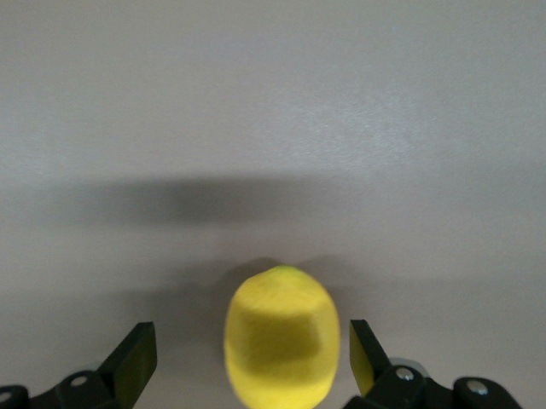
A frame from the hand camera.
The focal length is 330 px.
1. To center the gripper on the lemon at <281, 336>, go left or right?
Right.
